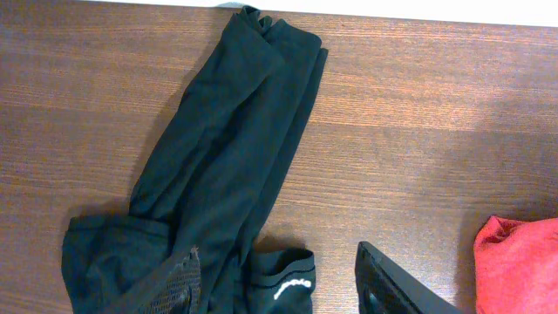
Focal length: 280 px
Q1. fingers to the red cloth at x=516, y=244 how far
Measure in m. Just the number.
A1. 0.36

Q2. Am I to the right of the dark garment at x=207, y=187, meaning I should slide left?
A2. Yes

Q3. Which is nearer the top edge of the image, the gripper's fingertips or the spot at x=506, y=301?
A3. The gripper's fingertips

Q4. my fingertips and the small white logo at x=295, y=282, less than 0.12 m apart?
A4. No

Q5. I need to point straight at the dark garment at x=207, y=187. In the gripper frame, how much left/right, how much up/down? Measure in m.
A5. left by 0.08 and down by 0.10

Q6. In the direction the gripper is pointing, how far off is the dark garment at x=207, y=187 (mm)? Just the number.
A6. 207

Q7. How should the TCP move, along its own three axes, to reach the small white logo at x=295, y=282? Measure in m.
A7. right by 0.02, down by 0.19 and forward by 0.15

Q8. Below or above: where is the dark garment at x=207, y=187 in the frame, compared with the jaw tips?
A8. Above

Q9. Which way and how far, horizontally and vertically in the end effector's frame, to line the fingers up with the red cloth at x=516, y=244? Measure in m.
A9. right by 0.27 and down by 0.16

